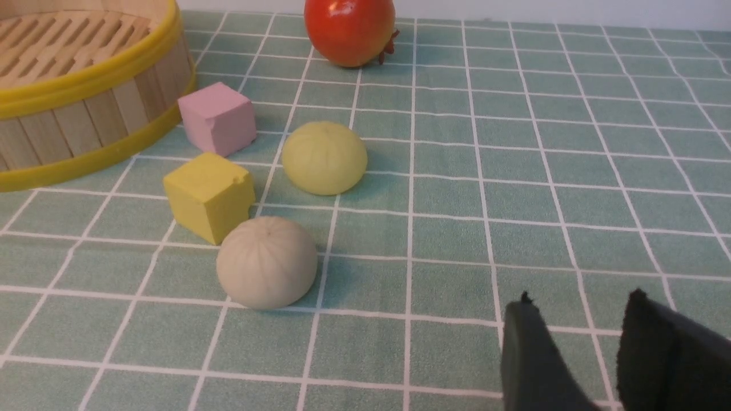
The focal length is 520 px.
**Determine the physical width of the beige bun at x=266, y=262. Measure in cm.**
About 5.2 cm across.

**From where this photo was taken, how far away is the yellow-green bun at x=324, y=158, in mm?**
Somewhere near 325 mm.

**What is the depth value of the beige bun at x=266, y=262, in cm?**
Close to 25.7 cm.

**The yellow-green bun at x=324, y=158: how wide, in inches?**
Maybe 2.2 in.

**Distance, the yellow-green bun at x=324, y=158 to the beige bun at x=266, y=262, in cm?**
Around 9.3 cm, point to point.

